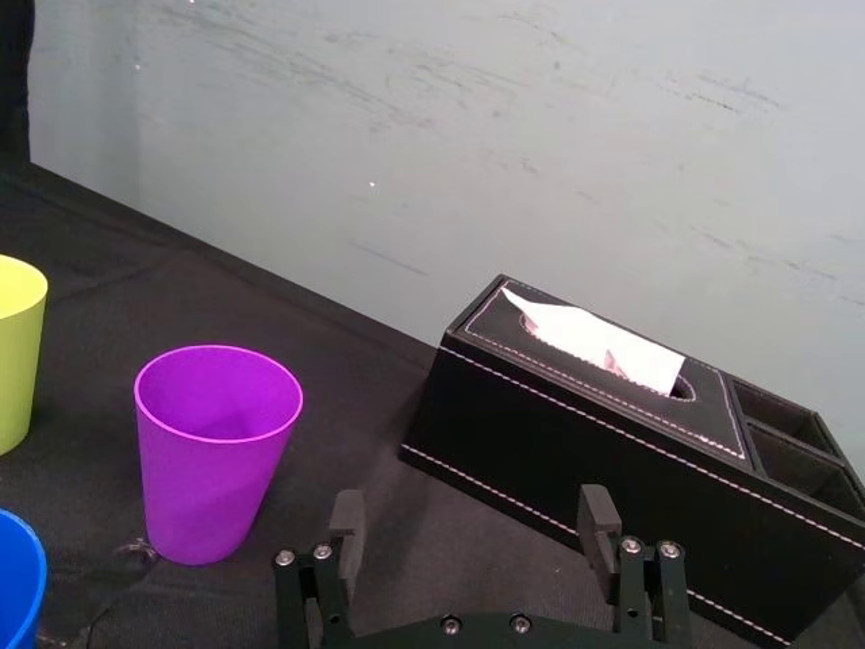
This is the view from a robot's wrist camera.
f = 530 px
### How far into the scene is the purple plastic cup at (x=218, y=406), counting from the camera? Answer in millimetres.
It's about 249mm away.

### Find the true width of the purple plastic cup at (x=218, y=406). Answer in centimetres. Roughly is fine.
Probably around 5cm.

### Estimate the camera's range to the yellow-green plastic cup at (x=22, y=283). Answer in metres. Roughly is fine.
0.24m, roughly.

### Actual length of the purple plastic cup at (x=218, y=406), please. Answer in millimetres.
Estimated 93mm.

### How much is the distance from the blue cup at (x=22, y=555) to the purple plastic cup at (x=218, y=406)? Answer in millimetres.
Around 112mm, point to point.

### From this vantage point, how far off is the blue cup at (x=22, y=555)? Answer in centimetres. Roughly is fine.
Somewhere near 14cm.

